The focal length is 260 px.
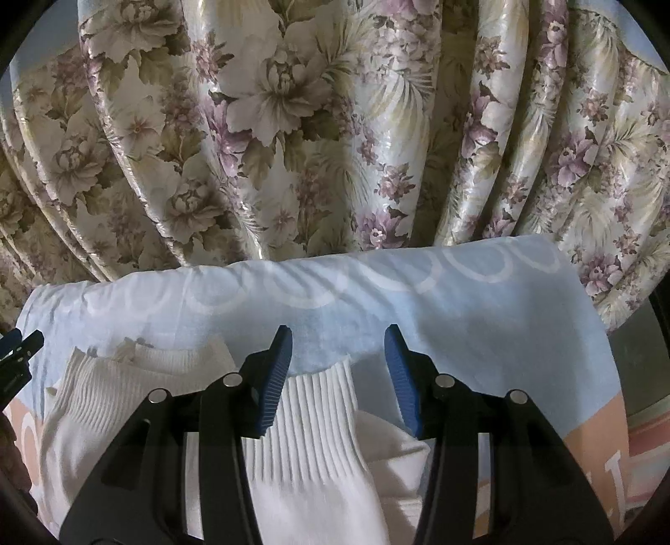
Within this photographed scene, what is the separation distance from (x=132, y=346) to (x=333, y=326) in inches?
8.70

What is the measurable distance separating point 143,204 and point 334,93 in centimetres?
38.8

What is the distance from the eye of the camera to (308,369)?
204 mm

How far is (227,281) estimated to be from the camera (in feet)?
0.864

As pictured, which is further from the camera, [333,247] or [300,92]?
[333,247]

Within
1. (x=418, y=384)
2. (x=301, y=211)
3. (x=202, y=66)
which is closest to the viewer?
(x=418, y=384)

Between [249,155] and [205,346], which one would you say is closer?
[205,346]

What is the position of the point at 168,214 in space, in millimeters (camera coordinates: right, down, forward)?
(-321, -103, 415)

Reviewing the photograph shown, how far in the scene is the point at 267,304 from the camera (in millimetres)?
245

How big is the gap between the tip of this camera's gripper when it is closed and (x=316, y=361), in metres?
0.092

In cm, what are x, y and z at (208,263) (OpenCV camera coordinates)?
(-29.4, -1.1, 54.9)

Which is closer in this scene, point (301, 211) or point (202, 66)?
point (202, 66)

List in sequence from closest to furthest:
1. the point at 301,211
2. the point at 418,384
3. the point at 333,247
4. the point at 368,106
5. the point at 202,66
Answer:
the point at 418,384 < the point at 202,66 < the point at 368,106 < the point at 301,211 < the point at 333,247

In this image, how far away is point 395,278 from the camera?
252 millimetres

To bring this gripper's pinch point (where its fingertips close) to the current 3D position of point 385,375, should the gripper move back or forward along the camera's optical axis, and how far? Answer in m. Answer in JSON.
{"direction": "forward", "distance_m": 0.068}

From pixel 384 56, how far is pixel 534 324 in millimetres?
334

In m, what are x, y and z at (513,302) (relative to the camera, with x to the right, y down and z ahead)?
(0.191, 0.037, 0.227)

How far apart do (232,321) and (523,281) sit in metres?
0.322

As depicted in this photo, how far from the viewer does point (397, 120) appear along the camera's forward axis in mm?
268

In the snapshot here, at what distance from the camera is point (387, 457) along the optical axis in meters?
0.142

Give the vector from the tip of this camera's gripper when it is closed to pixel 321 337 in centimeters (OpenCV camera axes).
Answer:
(-1.3, 2.4, 9.4)

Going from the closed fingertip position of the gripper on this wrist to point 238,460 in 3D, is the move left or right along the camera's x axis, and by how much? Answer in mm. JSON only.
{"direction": "left", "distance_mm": 25}

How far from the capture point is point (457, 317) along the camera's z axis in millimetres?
222

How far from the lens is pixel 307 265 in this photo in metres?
0.272

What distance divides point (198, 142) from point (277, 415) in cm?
43.9

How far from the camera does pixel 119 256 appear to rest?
447mm

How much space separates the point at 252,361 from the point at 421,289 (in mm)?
192
